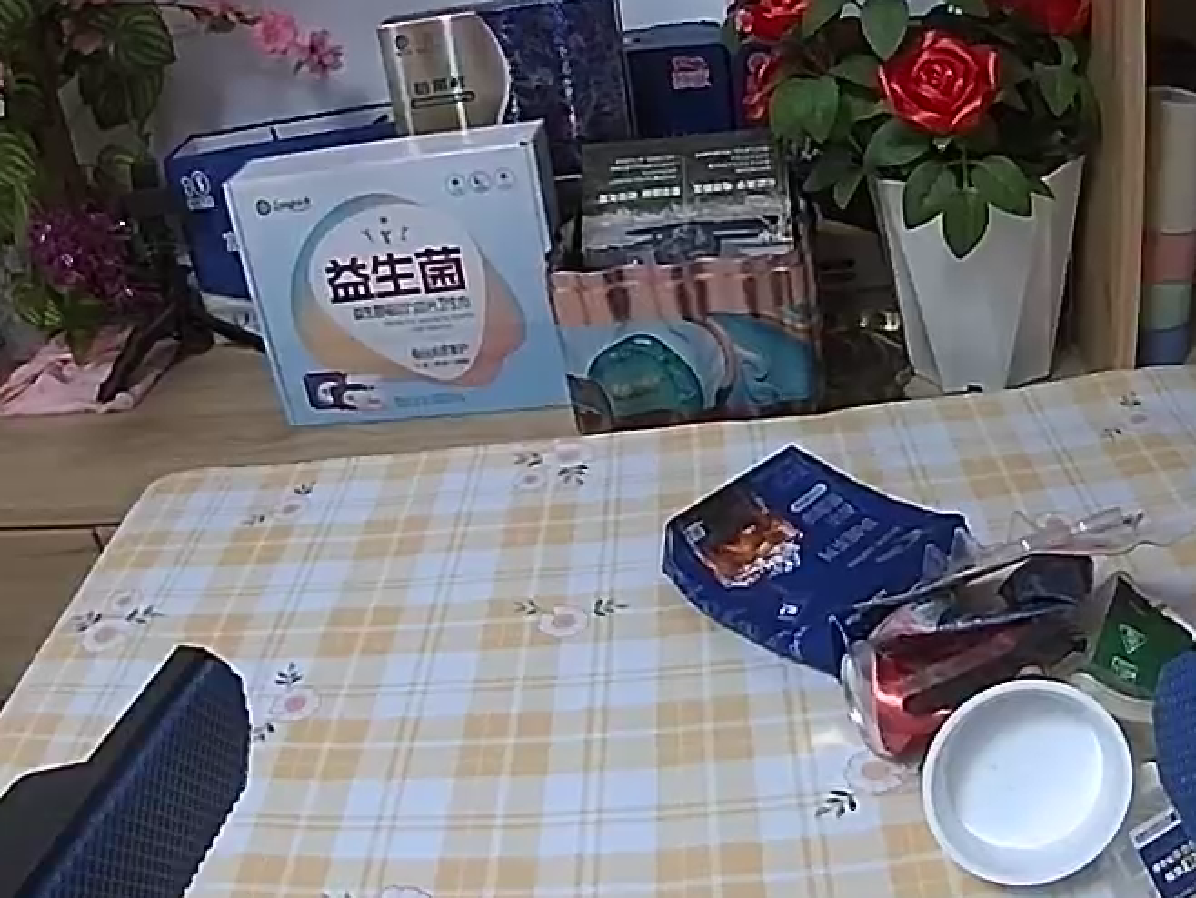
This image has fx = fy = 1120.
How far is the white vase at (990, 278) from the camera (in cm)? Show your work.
True size ≈ 13.7 cm
Opposite edges: (898, 288), (1067, 270)
Apparent size = √((1067 - 898)² + (288 - 270)²) = 170 px
Depth = focal length · true size / apparent size = 1120 · 13.7 / 170 = 90.3 cm
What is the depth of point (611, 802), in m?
0.515
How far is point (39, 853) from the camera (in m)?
0.073
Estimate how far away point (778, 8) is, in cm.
77.1
